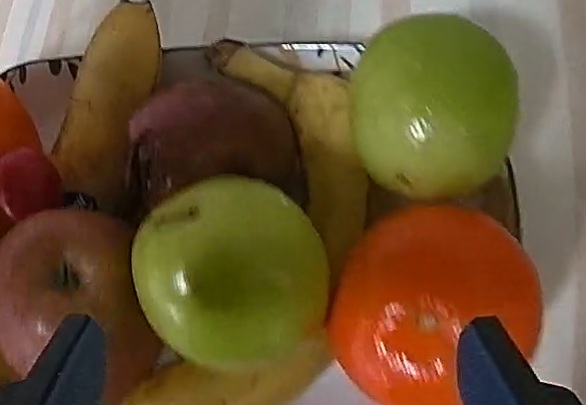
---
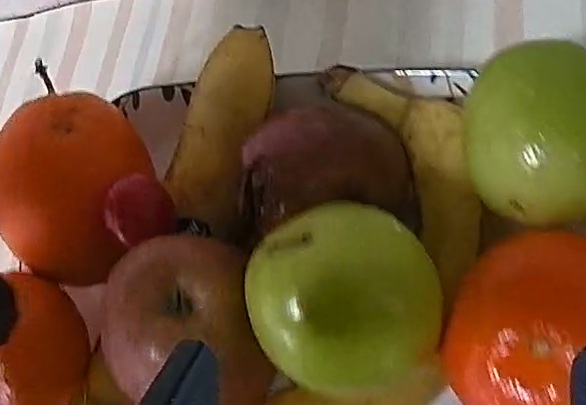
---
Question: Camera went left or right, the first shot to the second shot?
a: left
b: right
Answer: a

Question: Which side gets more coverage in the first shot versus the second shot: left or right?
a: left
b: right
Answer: b

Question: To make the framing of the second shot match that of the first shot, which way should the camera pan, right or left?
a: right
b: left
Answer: a

